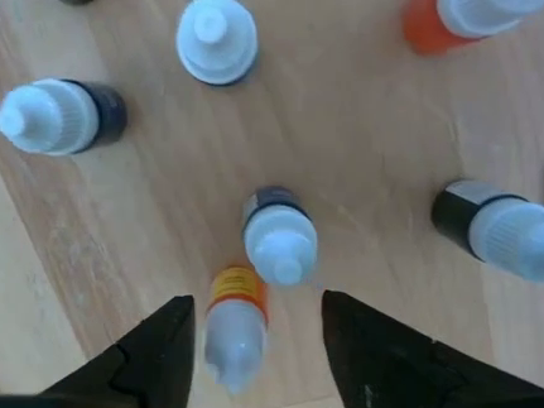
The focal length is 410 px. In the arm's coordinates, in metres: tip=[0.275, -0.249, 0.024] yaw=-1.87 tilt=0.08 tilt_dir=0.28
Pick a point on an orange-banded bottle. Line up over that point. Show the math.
Orange-banded bottle: pixel (232, 321)
Spot straight below the gripper: (255, 303)
Offset right in the image ≈ -0.005 m
Offset up in the image ≈ -0.003 m
Image right, in the arm's axes = (cos(yaw), sin(yaw)) = (cos(-1.87), sin(-1.87)) = (-0.295, -0.956)
Image up, in the arm's axes = (-sin(yaw), cos(yaw)) = (0.956, -0.295)
Move = offset right × image right + offset up × image up = -0.005 × (-0.295, -0.956) + (-0.003) × (0.956, -0.295) = (-0.001, 0.006) m
New position = tip + move = (0.275, -0.249) + (-0.001, 0.006) = (0.274, -0.243) m
Length of the move = √((-0.001)² + 0.006²) = 0.006 m
Already lined up (within 0.02 m)? 0.006 < 0.02, so yes
